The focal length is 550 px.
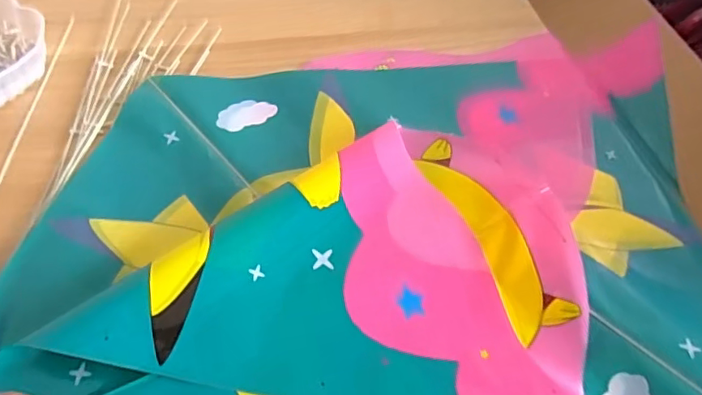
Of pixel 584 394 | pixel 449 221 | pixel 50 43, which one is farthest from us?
pixel 50 43

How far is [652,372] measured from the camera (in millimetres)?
473

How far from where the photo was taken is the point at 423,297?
19.35 inches

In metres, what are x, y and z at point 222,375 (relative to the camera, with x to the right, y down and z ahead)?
(-0.101, 0.137, 0.434)

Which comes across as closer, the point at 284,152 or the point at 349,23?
the point at 284,152

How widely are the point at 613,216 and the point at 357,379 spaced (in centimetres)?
31.1

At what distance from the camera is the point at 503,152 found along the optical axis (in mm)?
599

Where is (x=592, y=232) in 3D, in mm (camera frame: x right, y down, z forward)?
(233, 32, 568)

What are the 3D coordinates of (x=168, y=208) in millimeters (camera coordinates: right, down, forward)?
(-176, 11, 519)

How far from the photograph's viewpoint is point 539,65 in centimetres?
69.8

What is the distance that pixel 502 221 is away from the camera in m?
0.529

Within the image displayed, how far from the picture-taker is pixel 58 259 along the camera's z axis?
46.7 centimetres

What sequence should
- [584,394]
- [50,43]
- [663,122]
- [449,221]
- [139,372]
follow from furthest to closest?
[663,122] → [50,43] → [449,221] → [584,394] → [139,372]

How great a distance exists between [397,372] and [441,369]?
0.035 meters

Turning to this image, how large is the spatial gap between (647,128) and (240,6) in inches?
20.95

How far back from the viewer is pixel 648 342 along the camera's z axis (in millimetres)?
485

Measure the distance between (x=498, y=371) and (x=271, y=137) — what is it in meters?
0.312

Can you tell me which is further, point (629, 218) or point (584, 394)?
point (629, 218)

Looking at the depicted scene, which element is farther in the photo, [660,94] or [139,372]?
[660,94]

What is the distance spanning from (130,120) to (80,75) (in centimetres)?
11.0

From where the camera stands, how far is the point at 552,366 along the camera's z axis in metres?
0.467

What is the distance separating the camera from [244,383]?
434 mm

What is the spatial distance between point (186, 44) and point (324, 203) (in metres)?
0.301
